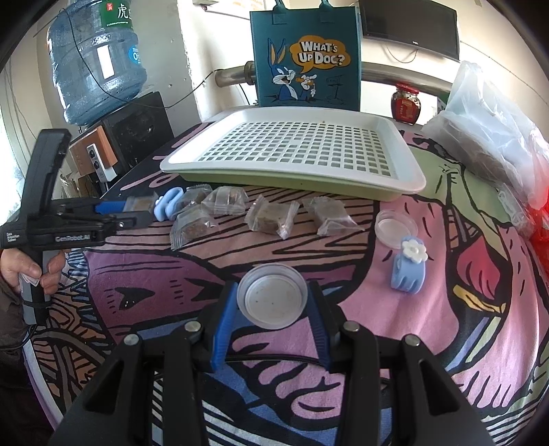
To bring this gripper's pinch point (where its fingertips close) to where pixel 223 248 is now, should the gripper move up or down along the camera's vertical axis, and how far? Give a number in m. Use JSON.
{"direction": "up", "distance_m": 0.022}

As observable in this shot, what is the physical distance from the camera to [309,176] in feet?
0.60

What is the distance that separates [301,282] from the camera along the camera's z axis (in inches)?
5.01

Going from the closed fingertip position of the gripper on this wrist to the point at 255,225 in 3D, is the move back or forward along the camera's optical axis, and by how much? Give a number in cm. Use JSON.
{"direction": "forward", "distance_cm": 4.7}

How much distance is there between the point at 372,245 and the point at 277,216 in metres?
0.08

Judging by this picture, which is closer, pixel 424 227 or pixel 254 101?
pixel 424 227

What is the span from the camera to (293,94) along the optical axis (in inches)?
17.24

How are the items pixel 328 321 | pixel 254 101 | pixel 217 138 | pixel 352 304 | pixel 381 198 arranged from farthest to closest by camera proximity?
pixel 254 101 > pixel 217 138 > pixel 381 198 > pixel 352 304 > pixel 328 321

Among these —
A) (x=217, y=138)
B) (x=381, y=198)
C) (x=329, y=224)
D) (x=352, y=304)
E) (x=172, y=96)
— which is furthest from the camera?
(x=172, y=96)

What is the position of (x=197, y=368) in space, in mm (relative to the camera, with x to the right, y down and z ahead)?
(-25, 47, 58)

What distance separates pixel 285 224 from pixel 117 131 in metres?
0.46

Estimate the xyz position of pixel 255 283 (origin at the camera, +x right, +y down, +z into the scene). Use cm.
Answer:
(-1.0, 3.2, 13.0)

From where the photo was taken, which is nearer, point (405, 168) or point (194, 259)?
point (194, 259)

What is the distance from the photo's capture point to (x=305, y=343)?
116mm

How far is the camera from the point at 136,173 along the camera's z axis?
322mm

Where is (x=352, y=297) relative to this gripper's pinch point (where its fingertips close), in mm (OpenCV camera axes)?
(55, 9, 5)

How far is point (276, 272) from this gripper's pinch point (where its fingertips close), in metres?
0.01

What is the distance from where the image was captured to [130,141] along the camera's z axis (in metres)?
0.39

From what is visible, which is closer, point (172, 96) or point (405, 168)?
point (405, 168)

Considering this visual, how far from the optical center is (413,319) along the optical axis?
112 mm

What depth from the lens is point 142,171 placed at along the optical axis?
321mm

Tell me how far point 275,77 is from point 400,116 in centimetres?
33.0

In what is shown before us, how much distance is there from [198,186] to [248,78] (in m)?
0.48

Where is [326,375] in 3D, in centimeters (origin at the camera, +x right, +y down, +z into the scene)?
(3.2, 8.4, 10.0)

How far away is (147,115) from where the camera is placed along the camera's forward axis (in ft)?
1.39

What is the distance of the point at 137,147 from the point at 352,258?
53.0 cm

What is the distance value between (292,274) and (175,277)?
0.324 feet
